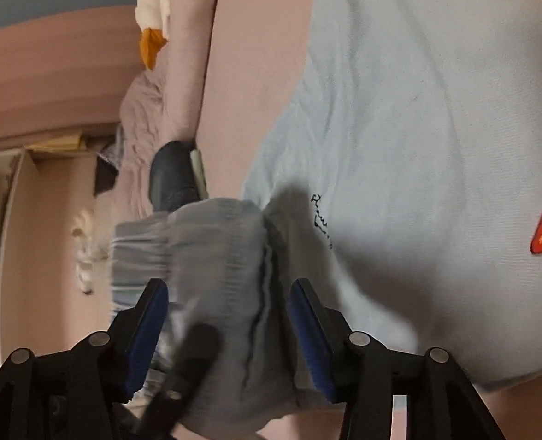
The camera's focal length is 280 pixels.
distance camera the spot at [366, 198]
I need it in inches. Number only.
5.3

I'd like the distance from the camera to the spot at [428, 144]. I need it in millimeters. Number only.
95

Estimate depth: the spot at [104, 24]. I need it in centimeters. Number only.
94.8

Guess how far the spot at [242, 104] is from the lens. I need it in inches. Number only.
12.3

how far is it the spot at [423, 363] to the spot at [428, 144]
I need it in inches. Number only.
3.0

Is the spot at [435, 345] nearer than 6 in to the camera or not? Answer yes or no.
yes

